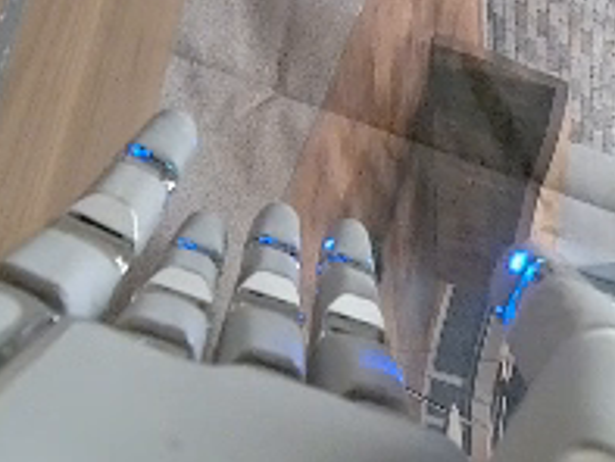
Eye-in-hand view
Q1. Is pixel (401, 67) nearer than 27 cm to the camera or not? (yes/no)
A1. No

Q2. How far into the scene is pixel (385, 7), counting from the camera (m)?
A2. 0.550 m

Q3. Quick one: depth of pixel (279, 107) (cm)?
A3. 54.1 cm

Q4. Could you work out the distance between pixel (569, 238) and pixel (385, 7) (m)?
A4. 0.240 m

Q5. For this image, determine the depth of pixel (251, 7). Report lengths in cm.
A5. 53.7 cm

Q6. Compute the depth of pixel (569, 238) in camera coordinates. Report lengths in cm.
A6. 57.4 cm

